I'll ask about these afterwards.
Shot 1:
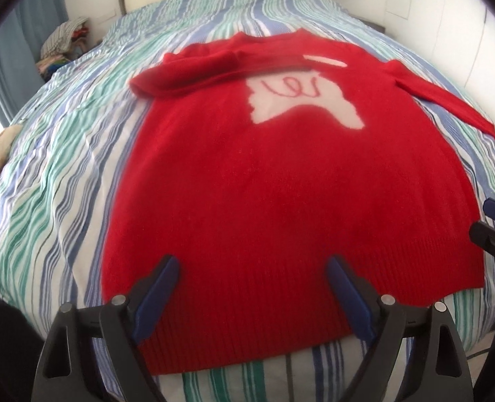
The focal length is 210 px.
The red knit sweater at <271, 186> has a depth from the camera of 13.4 cm.
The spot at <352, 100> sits 19.4 cm from the camera.
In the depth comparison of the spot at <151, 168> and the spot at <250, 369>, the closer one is the spot at <250, 369>.
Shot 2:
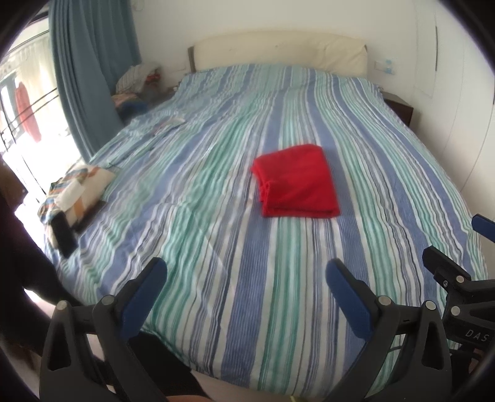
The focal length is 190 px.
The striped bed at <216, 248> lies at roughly 37.3 cm from the camera.
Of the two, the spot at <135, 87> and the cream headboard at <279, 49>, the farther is the spot at <135, 87>.
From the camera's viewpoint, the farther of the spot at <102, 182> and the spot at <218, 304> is the spot at <102, 182>.
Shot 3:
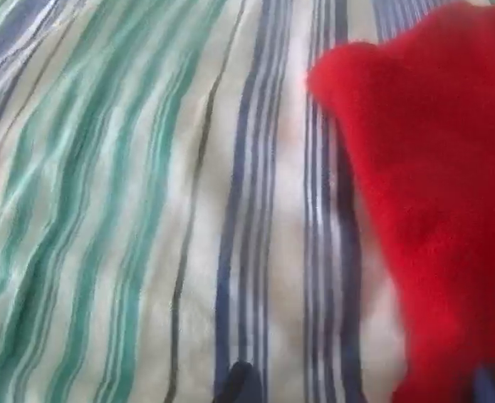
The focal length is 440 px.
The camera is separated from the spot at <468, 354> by 9.3 cm.
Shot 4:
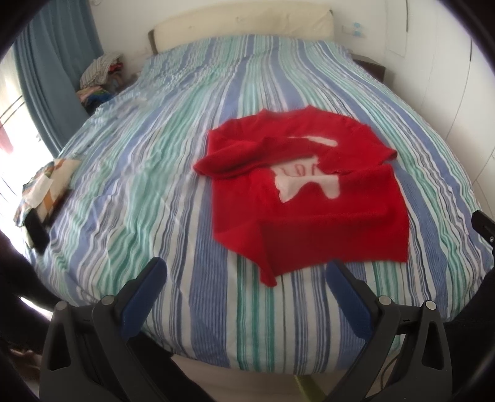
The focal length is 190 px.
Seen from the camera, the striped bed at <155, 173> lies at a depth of 39.5 cm.
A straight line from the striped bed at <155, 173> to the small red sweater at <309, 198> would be 33.0 cm long.
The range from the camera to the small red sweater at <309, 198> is 30.5 cm.
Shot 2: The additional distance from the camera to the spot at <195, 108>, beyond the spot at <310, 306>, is 80.9 cm.
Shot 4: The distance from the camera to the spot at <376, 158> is 33.3 cm.
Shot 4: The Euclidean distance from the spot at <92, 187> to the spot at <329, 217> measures 58.4 cm.
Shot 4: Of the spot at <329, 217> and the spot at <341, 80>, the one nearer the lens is the spot at <329, 217>.
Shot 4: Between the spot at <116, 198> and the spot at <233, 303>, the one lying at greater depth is the spot at <116, 198>.
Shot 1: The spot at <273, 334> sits 9.0 cm from the camera.
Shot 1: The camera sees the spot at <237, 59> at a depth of 23.6 cm.
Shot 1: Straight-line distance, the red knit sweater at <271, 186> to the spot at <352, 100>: 15.9 cm.
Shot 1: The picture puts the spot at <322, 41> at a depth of 30.1 cm.
